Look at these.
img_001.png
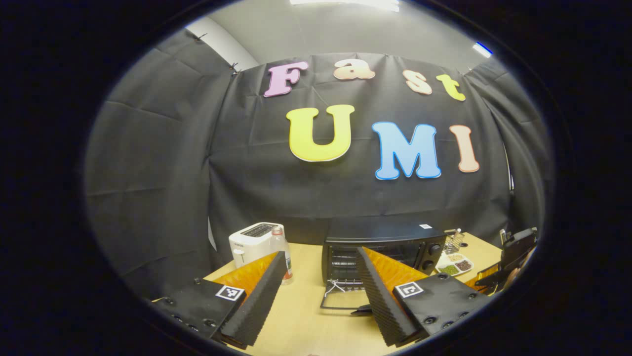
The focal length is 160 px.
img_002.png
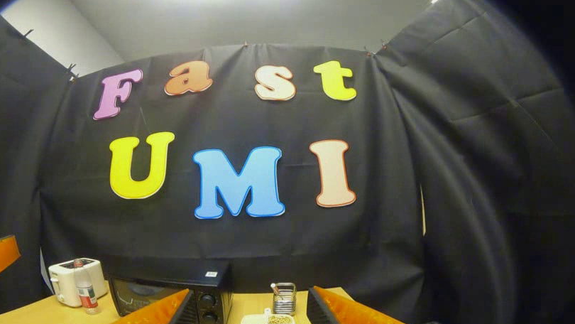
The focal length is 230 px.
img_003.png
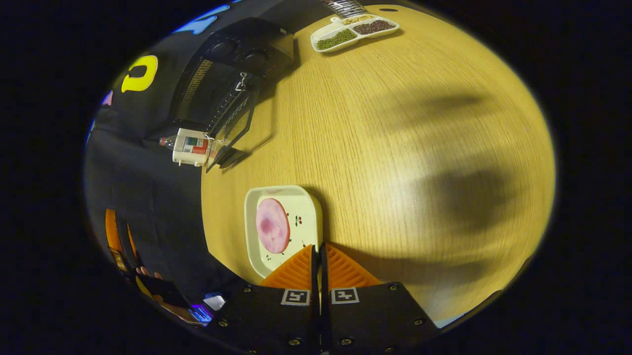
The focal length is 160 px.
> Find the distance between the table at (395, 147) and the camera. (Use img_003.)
11.0 cm
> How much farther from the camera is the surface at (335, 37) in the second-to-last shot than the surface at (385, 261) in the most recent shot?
119.6 cm
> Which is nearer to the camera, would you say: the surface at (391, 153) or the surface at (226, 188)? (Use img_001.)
the surface at (391, 153)
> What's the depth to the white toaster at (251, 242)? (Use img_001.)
41.6 cm
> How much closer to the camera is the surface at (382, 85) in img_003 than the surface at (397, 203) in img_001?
57.6 cm
